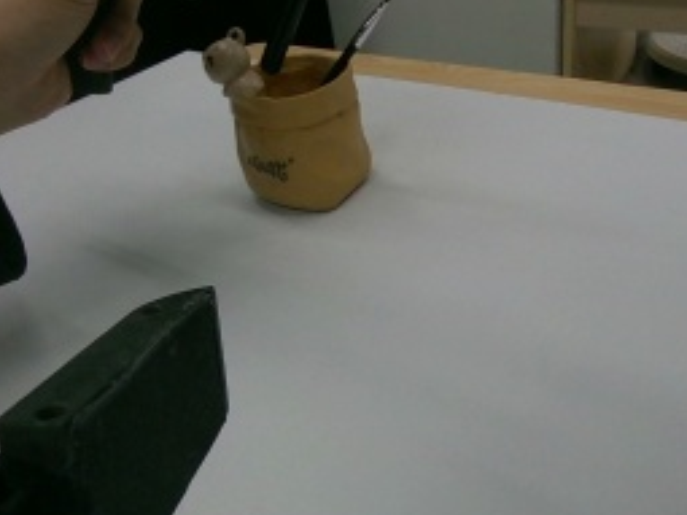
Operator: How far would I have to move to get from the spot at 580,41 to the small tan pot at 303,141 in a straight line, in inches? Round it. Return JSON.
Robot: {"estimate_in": 55}
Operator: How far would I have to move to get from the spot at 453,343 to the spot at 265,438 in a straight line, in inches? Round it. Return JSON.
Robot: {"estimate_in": 4}
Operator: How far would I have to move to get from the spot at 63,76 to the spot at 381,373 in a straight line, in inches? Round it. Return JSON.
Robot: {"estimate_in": 8}
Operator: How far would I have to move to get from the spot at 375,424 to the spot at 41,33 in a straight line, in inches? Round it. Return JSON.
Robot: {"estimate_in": 8}
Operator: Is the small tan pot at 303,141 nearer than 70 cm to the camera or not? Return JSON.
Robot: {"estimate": true}
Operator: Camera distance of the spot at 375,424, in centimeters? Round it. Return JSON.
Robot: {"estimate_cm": 24}
